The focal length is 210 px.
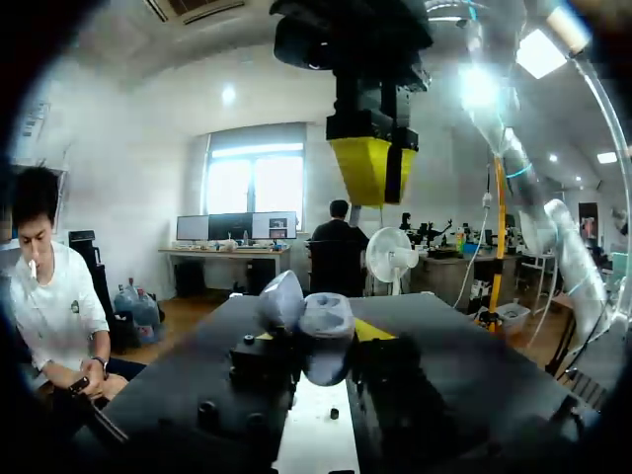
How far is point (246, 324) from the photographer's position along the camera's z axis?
17.52 inches

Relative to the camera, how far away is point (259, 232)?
2480mm

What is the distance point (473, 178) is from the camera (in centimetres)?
267.5

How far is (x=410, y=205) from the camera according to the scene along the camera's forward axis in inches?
110.12

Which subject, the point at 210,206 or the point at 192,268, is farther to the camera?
the point at 210,206

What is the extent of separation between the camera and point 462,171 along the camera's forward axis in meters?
2.69

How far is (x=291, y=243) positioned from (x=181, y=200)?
1.86m

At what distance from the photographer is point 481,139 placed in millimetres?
2530

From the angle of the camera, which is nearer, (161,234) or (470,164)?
(161,234)

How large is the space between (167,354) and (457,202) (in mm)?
3519

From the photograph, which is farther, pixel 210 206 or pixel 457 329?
pixel 210 206

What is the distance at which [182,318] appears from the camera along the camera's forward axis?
1.80 metres

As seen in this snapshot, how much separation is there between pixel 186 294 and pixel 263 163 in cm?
227.8

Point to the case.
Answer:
(323, 331)

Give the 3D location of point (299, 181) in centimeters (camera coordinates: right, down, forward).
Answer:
(-36.2, -85.6, 285.2)

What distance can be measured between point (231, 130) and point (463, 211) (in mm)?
3897

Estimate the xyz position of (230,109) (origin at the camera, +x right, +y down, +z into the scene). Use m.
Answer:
(-1.249, -1.748, 2.128)

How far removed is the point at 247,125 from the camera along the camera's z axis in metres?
2.62
